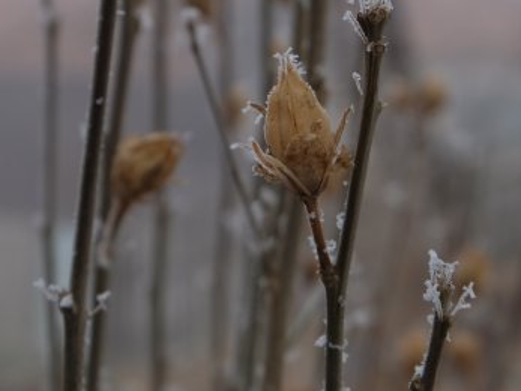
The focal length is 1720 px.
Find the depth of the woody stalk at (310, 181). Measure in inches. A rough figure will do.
The depth is 12 in.

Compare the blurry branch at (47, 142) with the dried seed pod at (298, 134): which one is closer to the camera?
The nearer one is the dried seed pod.

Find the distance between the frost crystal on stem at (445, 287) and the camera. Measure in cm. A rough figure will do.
Close to 28 cm.

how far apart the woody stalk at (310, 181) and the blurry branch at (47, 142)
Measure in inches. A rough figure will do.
Around 11 in, point to point.

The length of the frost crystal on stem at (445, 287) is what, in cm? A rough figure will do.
It's 1 cm long.

